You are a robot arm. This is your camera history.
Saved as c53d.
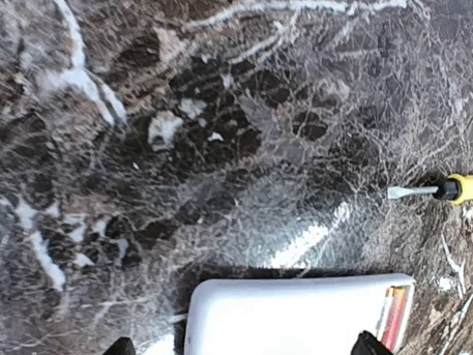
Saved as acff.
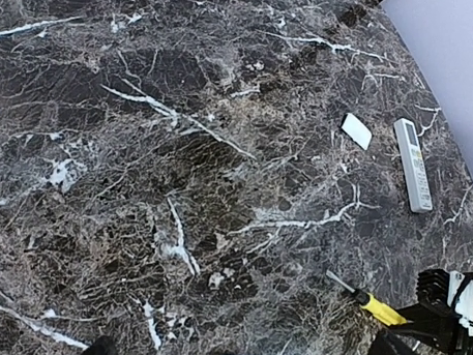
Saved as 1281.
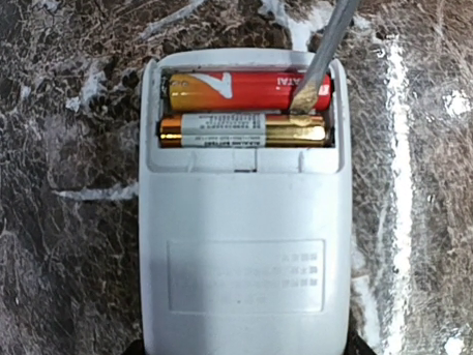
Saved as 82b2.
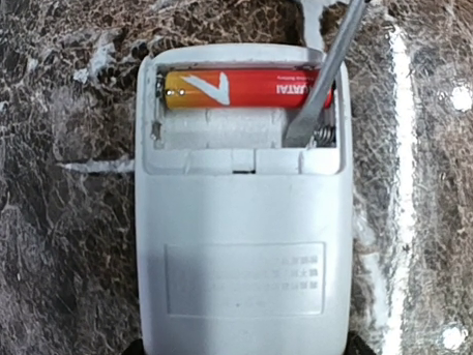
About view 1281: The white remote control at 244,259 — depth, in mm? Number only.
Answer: 82
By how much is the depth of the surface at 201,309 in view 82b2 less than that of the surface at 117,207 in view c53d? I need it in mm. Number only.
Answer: 56
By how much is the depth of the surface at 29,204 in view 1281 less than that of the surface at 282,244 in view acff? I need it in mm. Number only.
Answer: 238
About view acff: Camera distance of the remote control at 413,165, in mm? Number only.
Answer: 486
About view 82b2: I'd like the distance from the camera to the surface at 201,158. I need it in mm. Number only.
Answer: 84
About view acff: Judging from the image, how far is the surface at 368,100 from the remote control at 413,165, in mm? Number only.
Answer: 121
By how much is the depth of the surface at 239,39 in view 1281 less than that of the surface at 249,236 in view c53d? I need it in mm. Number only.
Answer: 54
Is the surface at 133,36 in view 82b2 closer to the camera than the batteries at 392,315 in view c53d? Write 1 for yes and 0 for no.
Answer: 1
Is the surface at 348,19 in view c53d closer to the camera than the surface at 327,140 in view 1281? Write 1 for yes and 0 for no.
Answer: 0
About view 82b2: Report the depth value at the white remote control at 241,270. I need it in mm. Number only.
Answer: 81
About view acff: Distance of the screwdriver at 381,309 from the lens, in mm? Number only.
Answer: 365
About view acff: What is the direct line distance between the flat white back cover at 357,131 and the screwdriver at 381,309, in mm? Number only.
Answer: 235
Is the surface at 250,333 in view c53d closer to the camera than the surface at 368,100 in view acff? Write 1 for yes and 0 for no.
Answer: 1
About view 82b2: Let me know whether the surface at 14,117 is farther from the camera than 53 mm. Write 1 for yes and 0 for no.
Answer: 1
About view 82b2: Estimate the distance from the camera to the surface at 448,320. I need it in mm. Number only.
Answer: 92
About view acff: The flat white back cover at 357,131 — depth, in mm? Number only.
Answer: 464
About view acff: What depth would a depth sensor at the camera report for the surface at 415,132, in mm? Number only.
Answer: 558
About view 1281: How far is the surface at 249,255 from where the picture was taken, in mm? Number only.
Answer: 82
